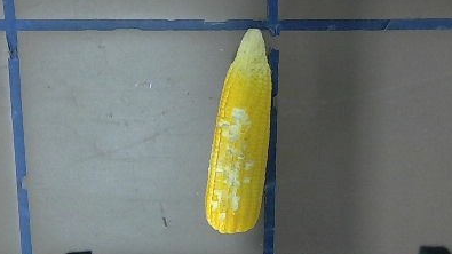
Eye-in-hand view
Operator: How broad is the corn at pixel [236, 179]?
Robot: 1.8 in
